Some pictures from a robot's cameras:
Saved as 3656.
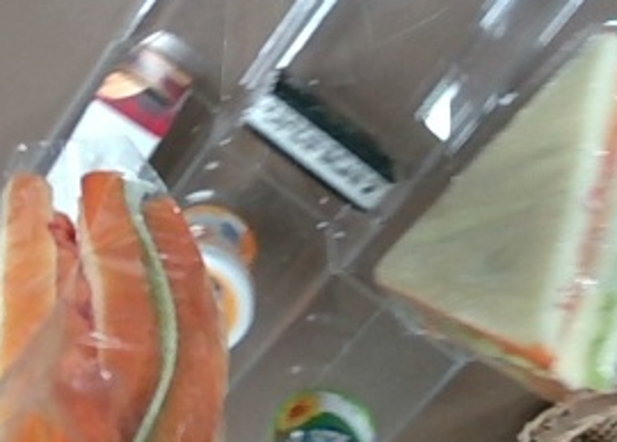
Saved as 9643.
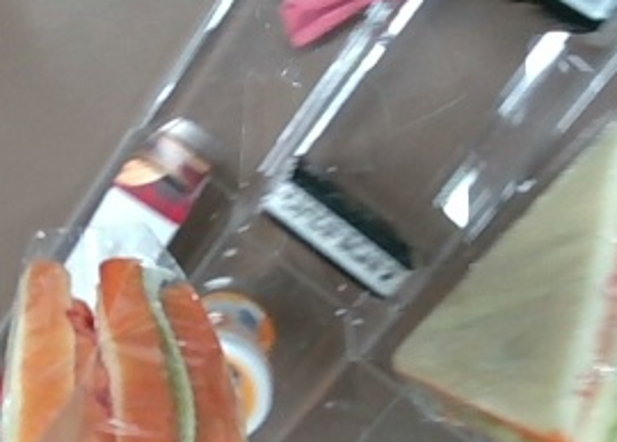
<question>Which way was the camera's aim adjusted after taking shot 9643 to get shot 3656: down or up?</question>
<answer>down</answer>
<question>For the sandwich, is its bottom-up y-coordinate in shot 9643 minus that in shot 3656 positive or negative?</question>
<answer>negative</answer>
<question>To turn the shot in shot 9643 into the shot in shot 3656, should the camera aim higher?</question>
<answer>no</answer>
